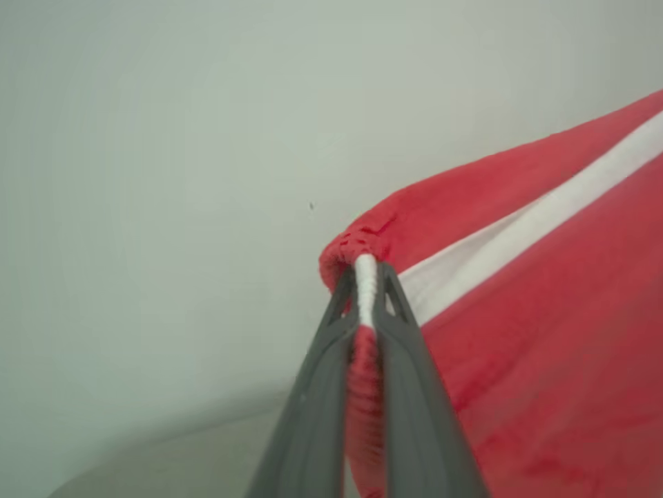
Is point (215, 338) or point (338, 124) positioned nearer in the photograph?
point (338, 124)

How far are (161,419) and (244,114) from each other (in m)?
0.487

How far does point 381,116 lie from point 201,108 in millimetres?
213

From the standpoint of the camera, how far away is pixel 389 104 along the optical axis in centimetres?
42.6

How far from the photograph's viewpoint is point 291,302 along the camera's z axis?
0.521m

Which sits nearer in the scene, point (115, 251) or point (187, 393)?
point (115, 251)

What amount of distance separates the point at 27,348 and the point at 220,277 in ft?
0.833

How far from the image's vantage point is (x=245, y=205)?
0.441m

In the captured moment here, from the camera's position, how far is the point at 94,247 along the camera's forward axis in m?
0.412

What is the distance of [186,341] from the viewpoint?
49.9cm

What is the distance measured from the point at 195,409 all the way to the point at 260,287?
248 millimetres

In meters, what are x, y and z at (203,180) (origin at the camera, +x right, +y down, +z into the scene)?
(-0.151, -0.081, 0.415)

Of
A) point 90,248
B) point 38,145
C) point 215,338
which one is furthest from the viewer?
point 215,338

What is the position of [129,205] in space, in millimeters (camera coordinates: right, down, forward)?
(-231, -49, 404)

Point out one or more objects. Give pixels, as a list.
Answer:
- garment (597, 291)

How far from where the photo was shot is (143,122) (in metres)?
0.370

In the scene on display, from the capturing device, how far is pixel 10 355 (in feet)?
1.424

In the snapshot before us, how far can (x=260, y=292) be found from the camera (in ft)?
1.638
